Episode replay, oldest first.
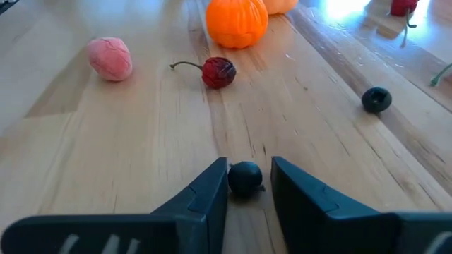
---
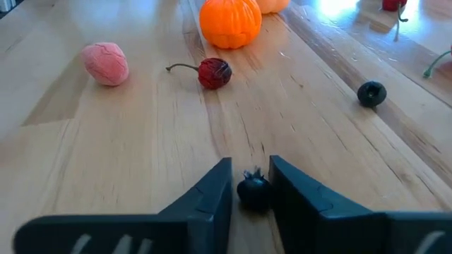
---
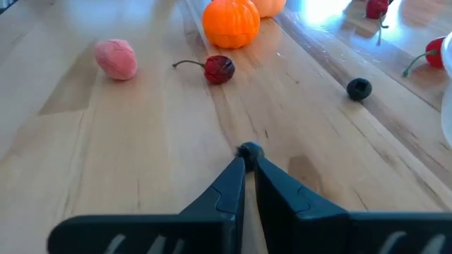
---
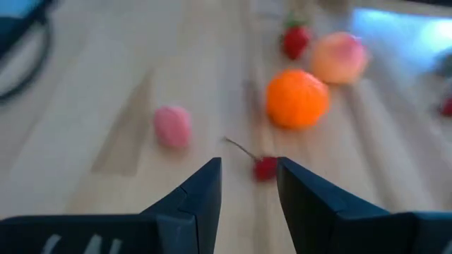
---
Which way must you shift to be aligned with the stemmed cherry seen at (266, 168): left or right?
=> right
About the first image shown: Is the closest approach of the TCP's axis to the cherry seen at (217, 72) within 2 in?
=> Yes
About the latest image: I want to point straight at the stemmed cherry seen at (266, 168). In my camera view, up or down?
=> down
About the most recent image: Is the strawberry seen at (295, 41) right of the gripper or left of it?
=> right
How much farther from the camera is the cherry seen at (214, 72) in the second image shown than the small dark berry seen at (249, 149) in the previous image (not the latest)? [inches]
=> 1.6
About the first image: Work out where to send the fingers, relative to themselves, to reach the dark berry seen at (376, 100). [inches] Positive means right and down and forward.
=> (3.1, -0.9, 1.5)
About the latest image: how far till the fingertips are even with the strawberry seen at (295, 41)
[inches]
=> 7.0
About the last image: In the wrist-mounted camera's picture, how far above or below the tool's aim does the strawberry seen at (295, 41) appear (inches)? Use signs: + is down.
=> -2.2
